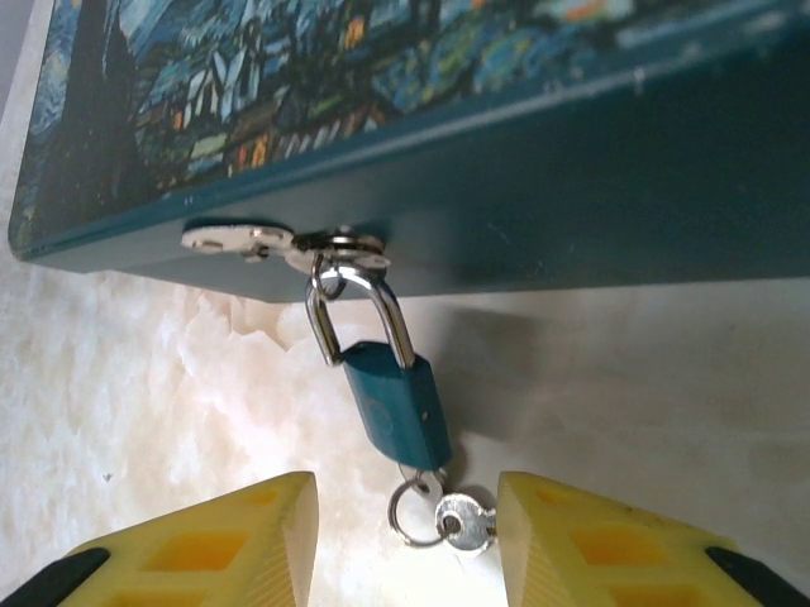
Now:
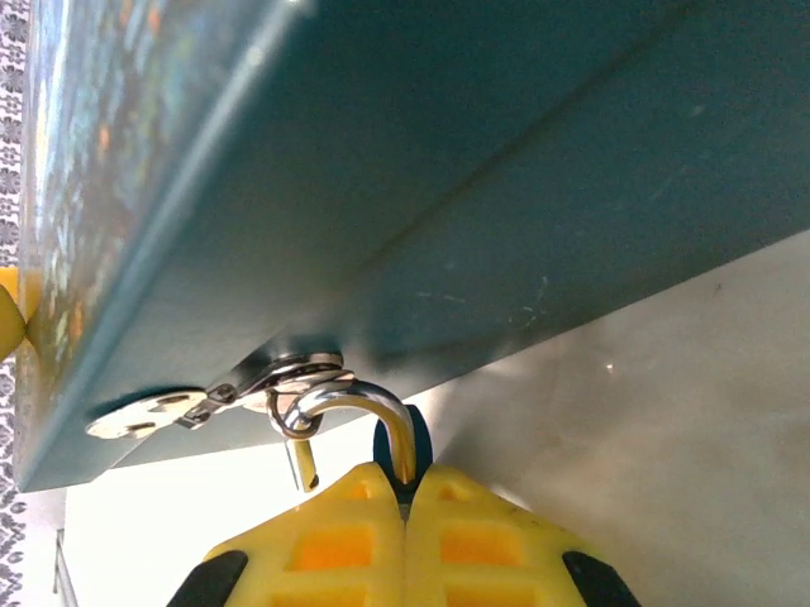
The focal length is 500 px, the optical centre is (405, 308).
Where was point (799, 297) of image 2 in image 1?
[794, 345]
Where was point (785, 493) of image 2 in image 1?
[748, 492]
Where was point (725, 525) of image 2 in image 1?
[694, 512]
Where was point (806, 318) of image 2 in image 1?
[796, 362]
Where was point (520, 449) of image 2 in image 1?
[519, 427]
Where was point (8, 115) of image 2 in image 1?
out of view
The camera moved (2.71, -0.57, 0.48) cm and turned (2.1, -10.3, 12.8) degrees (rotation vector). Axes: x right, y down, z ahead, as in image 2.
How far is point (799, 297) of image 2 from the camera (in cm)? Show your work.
Same point in image 1: (794, 345)
Lens distortion: small
Corrected for the turn = (794, 345) rotated by (-2.1, 10.3, -12.8) degrees = (964, 257)
Shift in x = 964 - 799 = 165 px
Pixels from centre = 964 - 405 = 559 px
Depth = (focal length * move right - pixels from centre * move ahead) / shift = (500 * 2.71 - 559 * 0.48) / 165 = (1355 - 268.32) / 165 = 1086.68 / 165 = 6.6 cm
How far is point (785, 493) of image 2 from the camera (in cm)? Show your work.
Same point in image 1: (748, 492)
Lens distortion: small
Corrected for the turn = (748, 492) rotated by (-2.1, 10.3, -12.8) degrees = (950, 439)
Shift in x = 950 - 785 = 165 px
Pixels from centre = 950 - 405 = 545 px
Depth = (focal length * move right - pixels from centre * move ahead) / shift = (500 * 2.71 - 545 * 0.48) / 165 = (1355 - 261.6) / 165 = 1093.4 / 165 = 6.6 cm
